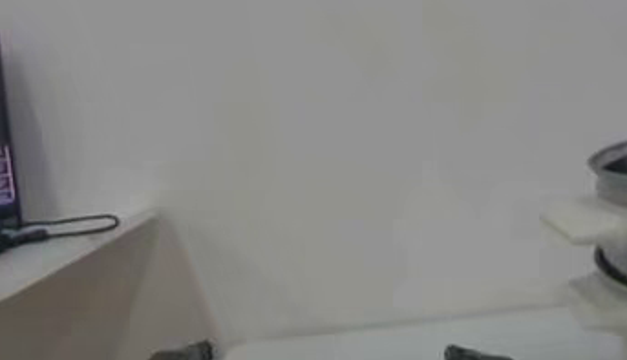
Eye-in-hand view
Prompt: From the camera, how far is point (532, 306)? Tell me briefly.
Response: Estimated at 73.6 centimeters.

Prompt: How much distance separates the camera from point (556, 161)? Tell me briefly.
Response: Looks like 71.5 centimeters.

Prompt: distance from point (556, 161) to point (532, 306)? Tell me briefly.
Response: ~17.9 centimeters

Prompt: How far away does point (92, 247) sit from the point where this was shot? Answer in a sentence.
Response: The depth is 61.2 centimeters.

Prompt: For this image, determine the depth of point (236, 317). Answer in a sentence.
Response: I'd estimate 80.6 centimeters.

